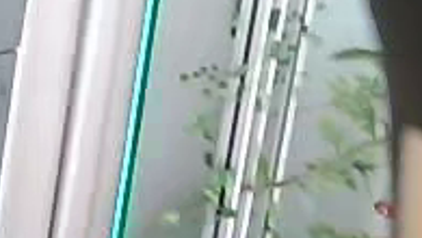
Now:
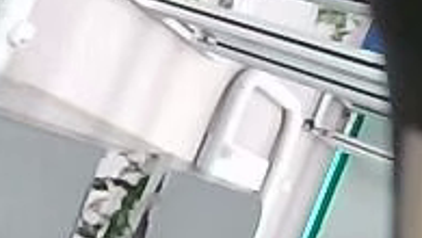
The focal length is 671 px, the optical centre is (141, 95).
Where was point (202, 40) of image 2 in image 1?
out of view
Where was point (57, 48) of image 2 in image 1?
out of view
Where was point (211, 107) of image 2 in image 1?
out of view
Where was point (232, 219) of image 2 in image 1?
out of view
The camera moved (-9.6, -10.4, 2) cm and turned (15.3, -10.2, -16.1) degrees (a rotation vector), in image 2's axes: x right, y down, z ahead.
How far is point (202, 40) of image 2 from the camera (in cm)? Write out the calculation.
Same point in image 1: out of view, so can't triangulate
Depth ≈ 134.0 cm
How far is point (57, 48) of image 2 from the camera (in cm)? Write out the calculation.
Same point in image 1: out of view, so can't triangulate
Depth ≈ 106.1 cm
